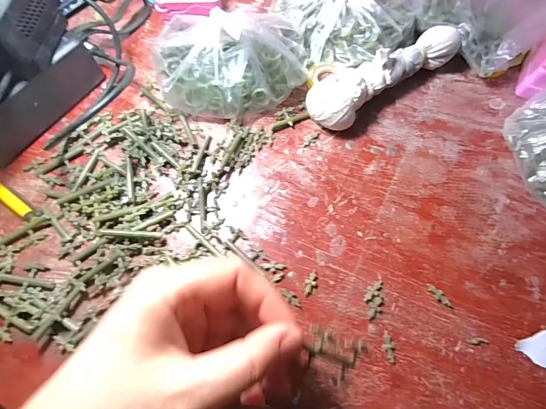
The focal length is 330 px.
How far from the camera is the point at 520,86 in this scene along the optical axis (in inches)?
12.01

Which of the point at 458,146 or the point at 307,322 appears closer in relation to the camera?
the point at 307,322

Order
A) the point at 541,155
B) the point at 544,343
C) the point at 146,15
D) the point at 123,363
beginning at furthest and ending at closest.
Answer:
the point at 146,15
the point at 541,155
the point at 544,343
the point at 123,363

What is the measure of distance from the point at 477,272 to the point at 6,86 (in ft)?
1.350

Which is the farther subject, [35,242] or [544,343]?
[35,242]

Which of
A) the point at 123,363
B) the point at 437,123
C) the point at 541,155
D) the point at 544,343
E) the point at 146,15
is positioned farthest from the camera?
the point at 146,15

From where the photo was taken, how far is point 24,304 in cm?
26.1

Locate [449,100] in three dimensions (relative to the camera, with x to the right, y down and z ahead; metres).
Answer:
(0.180, -0.107, 0.313)

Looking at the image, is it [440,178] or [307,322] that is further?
[440,178]

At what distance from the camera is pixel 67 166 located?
0.310 m

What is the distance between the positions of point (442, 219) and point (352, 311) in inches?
4.32

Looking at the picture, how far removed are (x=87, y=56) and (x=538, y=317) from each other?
456mm

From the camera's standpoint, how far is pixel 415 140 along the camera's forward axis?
29.8 centimetres

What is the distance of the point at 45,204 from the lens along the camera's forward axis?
0.299 m

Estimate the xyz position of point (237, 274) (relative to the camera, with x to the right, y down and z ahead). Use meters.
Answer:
(-0.018, 0.036, 0.176)

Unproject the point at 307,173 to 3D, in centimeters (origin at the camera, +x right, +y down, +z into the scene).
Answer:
(3.3, -2.9, 29.4)

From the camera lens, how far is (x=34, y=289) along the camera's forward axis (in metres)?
0.270

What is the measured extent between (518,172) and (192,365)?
303mm

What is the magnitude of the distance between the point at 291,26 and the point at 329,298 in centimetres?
25.9

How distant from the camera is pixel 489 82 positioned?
31.8 cm

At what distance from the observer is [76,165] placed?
0.310 metres

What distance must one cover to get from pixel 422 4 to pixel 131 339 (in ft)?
1.186

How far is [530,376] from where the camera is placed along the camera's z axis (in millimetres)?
228
